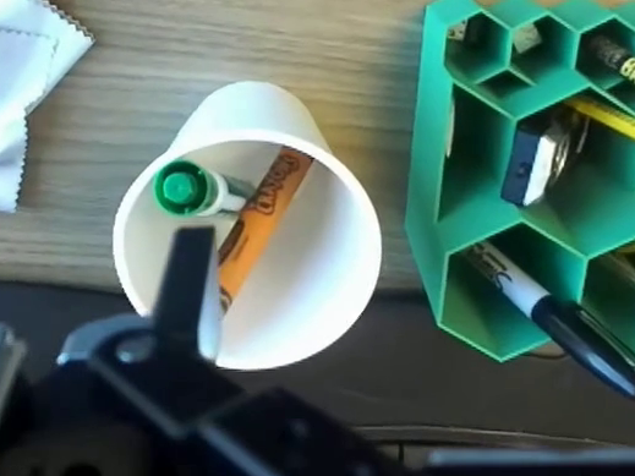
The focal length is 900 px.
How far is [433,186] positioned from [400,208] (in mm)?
63

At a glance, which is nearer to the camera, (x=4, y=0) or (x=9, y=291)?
(x=4, y=0)

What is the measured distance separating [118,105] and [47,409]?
29.6 centimetres

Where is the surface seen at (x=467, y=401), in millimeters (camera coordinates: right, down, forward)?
(71, 76, 431)

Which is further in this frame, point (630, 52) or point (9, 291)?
point (9, 291)

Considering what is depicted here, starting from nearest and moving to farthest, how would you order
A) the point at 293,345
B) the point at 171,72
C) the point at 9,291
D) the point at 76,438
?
the point at 76,438, the point at 293,345, the point at 171,72, the point at 9,291

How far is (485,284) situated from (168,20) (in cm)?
17.4

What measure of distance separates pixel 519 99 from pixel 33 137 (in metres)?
0.211

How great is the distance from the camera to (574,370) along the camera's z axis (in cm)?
43.1

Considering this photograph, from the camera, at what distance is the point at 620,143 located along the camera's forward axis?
0.357 metres

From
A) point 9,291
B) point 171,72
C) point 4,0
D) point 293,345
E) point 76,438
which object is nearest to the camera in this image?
point 76,438

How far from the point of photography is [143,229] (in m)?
0.321

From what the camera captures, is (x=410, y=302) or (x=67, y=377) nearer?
(x=67, y=377)

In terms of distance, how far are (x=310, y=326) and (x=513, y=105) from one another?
0.115 metres

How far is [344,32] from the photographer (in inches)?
15.04

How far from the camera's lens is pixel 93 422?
11.2 centimetres

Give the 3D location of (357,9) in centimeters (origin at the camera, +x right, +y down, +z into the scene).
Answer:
(1.7, -9.8, 37.8)

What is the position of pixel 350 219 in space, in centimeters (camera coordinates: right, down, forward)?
(1.2, -0.7, 33.2)

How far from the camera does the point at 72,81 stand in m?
0.386

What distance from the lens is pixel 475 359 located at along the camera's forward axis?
1.402ft

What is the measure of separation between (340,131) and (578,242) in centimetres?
11.7

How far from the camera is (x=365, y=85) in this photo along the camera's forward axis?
0.392m

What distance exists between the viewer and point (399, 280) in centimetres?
43.2
